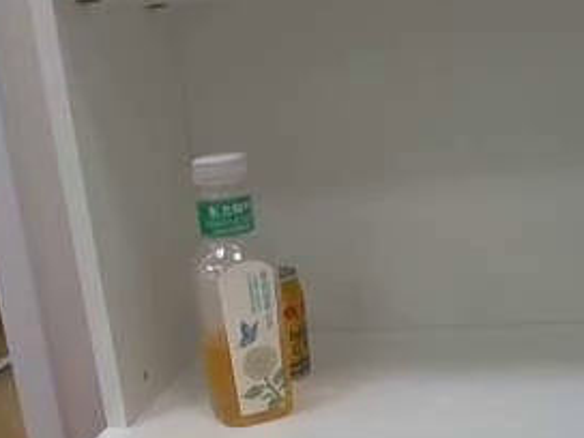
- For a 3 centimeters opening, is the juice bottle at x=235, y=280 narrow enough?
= no
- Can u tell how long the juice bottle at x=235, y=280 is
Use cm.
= 20.3
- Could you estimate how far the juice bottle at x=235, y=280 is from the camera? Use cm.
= 61.8
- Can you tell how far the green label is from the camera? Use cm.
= 61.8
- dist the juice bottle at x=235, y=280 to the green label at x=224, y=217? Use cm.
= 4.6
